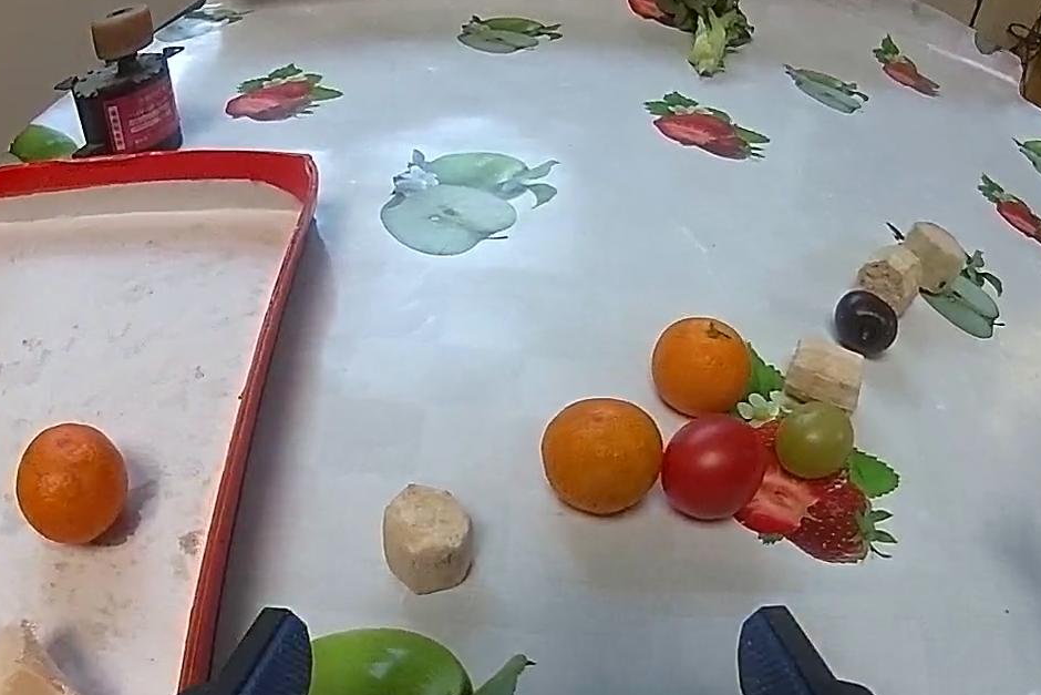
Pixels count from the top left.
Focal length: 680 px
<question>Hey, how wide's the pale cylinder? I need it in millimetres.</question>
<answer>24 millimeters</answer>
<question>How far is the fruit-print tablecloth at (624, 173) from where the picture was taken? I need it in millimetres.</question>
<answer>336 millimeters</answer>
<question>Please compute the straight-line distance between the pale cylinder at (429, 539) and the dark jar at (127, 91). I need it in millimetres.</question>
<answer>297 millimeters</answer>
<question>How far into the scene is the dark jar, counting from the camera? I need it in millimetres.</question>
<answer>282 millimeters</answer>
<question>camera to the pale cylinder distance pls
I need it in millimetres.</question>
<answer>176 millimeters</answer>
